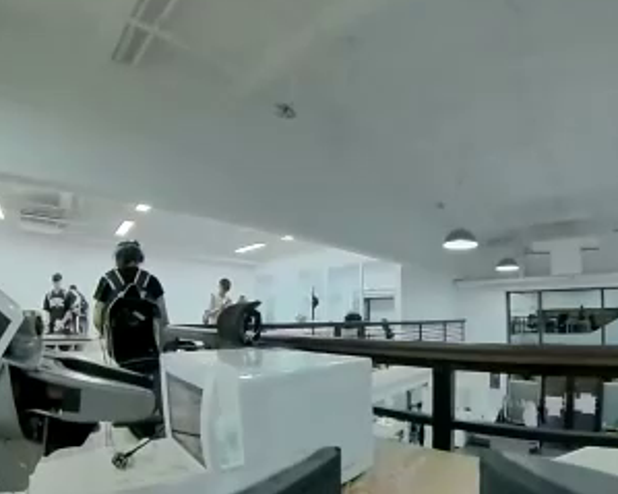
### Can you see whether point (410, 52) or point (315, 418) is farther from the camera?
Point (410, 52) is further away.

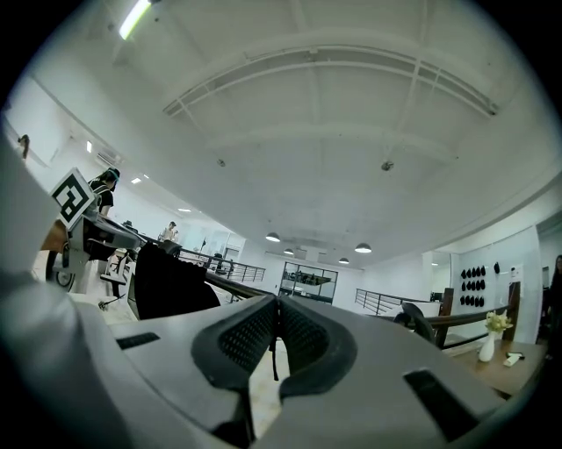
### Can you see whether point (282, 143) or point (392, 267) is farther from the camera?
Point (392, 267) is further away.

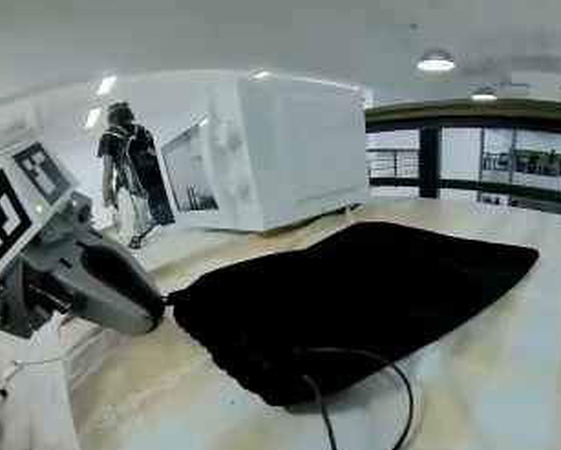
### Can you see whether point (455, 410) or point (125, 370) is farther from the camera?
Point (125, 370) is further away.

